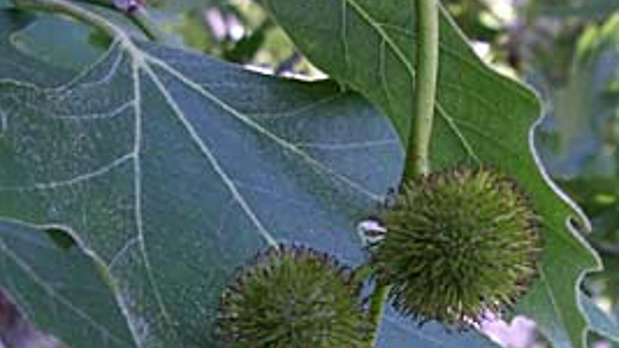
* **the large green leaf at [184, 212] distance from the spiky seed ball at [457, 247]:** 0.056 m
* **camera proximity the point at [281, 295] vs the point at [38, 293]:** The point at [281, 295]
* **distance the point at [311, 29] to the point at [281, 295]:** 0.084 m
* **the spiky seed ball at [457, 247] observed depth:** 0.374 m
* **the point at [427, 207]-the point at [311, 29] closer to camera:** The point at [427, 207]
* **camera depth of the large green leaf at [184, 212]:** 0.405 m
